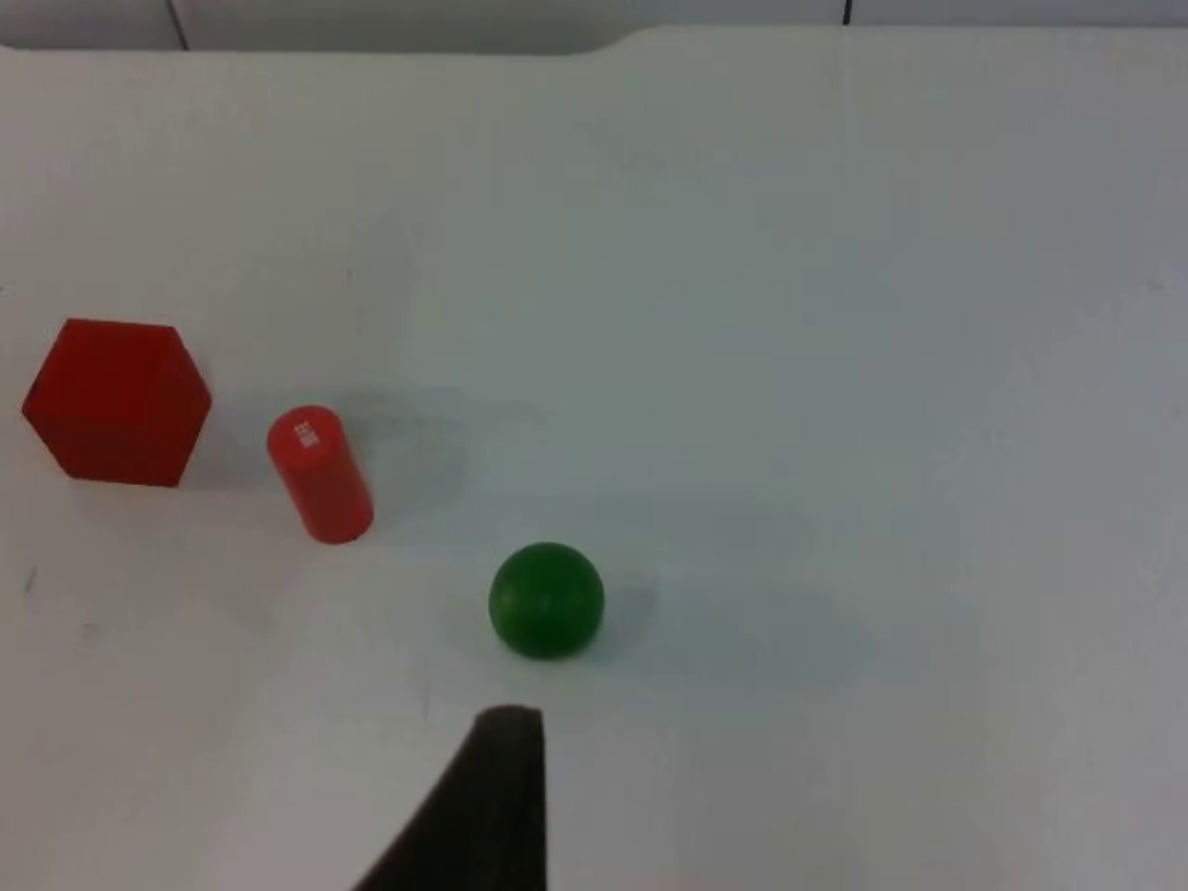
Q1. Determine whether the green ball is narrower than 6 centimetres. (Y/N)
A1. Y.

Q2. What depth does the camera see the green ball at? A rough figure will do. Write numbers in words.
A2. Forty-one centimetres.

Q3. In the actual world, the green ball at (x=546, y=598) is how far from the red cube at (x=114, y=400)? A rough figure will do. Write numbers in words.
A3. Nineteen centimetres.

